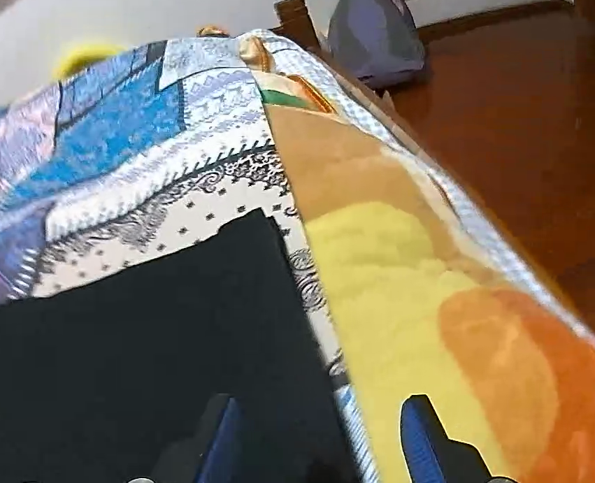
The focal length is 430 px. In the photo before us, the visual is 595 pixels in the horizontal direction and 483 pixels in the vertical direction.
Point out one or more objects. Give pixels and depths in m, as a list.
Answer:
- patchwork spread [106, 133]: 0.513 m

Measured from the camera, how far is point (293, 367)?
0.676 feet

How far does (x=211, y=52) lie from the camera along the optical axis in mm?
585

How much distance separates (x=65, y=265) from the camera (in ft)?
1.12

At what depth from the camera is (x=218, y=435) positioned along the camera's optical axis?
91 mm

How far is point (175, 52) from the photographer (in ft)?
2.00

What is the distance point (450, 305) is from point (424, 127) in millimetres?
1145

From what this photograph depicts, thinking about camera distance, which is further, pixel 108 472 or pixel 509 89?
pixel 509 89

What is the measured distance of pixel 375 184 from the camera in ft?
1.02

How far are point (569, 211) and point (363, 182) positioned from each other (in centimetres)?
82.9

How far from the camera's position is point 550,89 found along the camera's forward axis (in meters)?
1.22

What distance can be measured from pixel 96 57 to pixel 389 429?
161.5 centimetres

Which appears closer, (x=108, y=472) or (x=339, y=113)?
(x=108, y=472)

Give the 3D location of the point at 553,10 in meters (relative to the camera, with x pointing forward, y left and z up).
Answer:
(1.661, -1.242, 1.220)

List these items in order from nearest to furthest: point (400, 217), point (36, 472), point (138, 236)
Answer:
point (36, 472)
point (400, 217)
point (138, 236)

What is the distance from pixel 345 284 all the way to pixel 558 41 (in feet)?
6.03

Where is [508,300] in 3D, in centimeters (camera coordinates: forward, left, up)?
(21.8, -11.7, -3.0)

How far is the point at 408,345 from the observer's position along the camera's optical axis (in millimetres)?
202
